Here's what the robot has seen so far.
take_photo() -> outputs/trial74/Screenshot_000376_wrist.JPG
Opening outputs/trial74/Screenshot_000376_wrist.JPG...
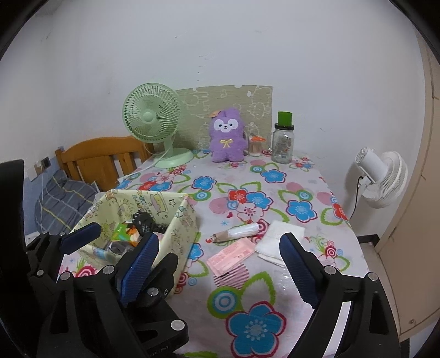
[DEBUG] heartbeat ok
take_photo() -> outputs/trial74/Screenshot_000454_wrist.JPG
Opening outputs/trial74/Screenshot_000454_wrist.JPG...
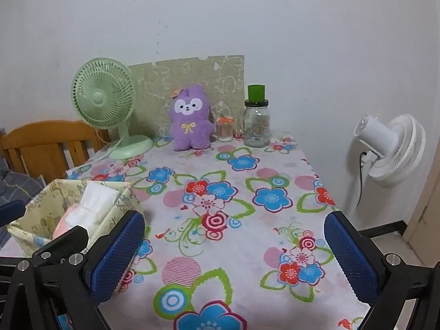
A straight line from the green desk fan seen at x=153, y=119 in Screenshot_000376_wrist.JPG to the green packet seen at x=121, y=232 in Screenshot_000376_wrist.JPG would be 372 mm long.
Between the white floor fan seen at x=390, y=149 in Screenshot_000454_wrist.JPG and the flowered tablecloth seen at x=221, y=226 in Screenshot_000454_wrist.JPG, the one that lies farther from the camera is the white floor fan.
